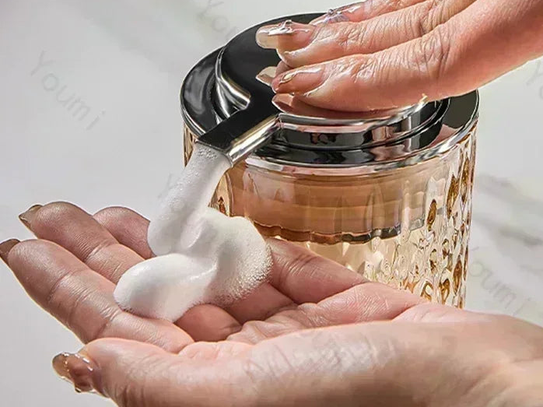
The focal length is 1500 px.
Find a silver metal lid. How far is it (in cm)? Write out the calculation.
Location: (299, 124)
Endpoints: (180, 96), (456, 140)
Span in the image = √((456 − 180)² + (140 − 96)²) = 279 px
Real span ≈ 8.2 cm
Depth = focal length × real span / span in the image = 1500 × 8.2 / 279 = 44.1 cm
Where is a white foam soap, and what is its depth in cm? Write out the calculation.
Location: (195, 249)
Endpoints: (162, 317), (229, 162)
Span in the image = √((229 − 162)² + (317 − 162)²) = 169 px
Real span ≈ 4.7 cm
Depth = focal length × real span / span in the image = 1500 × 4.7 / 169 = 41.7 cm
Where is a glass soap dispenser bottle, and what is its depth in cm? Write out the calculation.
Location: (340, 171)
Endpoints: (181, 89), (468, 239)
Span in the image = √((468 − 181)² + (239 − 89)²) = 324 px
Real span ≈ 9.7 cm
Depth = focal length × real span / span in the image = 1500 × 9.7 / 324 = 44.9 cm
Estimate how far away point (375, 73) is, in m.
0.43
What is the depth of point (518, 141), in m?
0.62
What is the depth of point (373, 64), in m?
0.43
